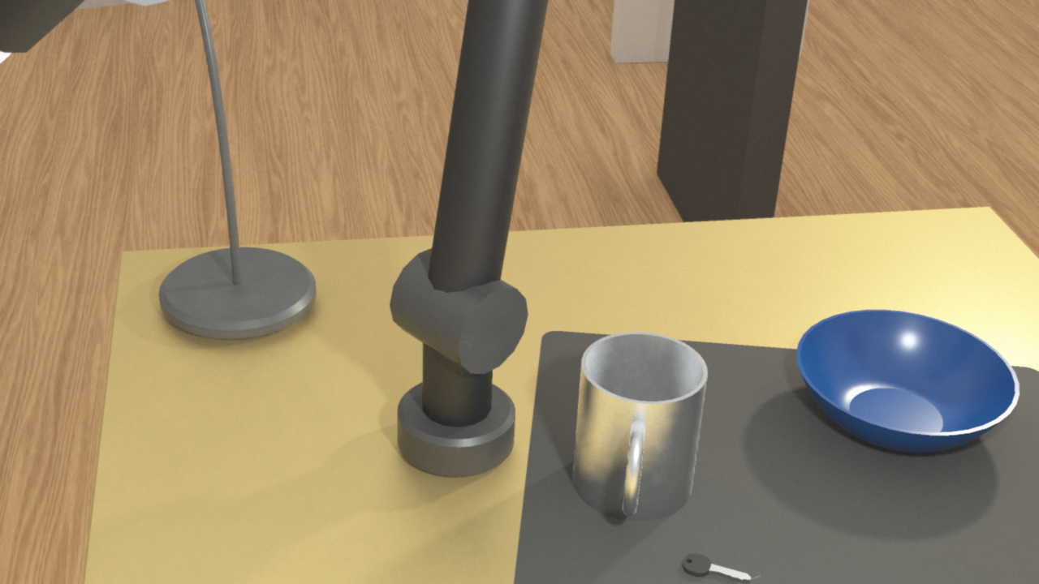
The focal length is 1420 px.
The z-distance from the camera to the mug at 635,436 is 0.95 m.
Taking depth into account, the bowl at 906,379 and the key at 705,567 are 0.30 m apart.
The depth of the bowl at 906,379 is 1.16 m.
Between pixel 455,40 and the key at 705,567, the nearer to the camera turns out to be the key at 705,567.
Pixel 836,109 sits 3.36 m from the camera.
